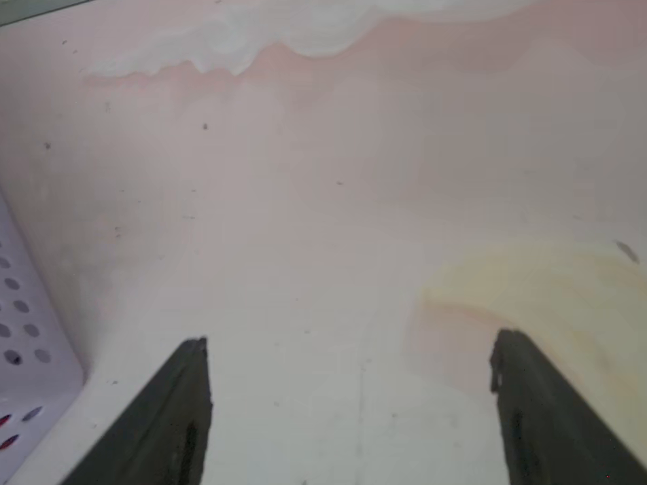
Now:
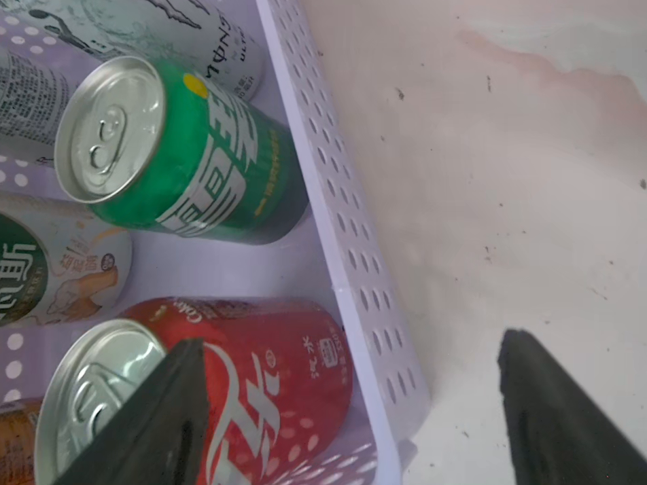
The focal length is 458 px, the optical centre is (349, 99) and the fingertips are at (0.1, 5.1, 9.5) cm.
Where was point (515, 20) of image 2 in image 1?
[120, 54]
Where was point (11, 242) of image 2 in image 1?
out of view
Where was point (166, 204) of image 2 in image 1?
out of view
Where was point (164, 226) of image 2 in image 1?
out of view
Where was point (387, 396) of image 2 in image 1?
out of view
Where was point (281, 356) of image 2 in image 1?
out of view
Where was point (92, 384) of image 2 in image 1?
out of view
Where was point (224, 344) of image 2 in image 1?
out of view
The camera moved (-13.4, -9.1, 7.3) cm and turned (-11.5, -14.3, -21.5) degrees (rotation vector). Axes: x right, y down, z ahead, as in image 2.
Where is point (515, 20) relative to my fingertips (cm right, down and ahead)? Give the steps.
Match in image 1: (120, 54)
Lens distortion: small
Corrected for the turn = (120, 54) rotated by (11.5, 14.3, 21.5) degrees = (286, -92)
Parallax in x = 286 - 515 = -229 px
Pixels from centre = 286 - 349 = -63 px
Depth = (focal length × move right - pixels from centre × move ahead) / parallax = (458 × (-13.4) - (-63) × 7.3) / (-229) = (-6137.2 - (-459.9)) / (-229) = -5677.3 / (-229) = 24.8 cm
Right of the camera ≈ 9.0 cm
Down from the camera ≈ -4.0 cm
From the fingertips = (right, down, depth) - fingertips = (9.0, -4.0, 24.8) - (0.1, 5.1, 9.5) = (8.9, -9.1, 15.3) cm
Between the fingers? no
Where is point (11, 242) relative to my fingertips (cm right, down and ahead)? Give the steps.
Match in image 1: out of view, so can't triangulate
Depth ≈ 22.5 cm
Right of the camera ≈ -16.7 cm
Down from the camera ≈ 6.6 cm
From the fingertips = (right, down, depth) - fingertips = (-16.7, 6.6, 22.5) - (0.1, 5.1, 9.5) = (-16.8, 1.5, 13.0) cm
Between the fingers? no
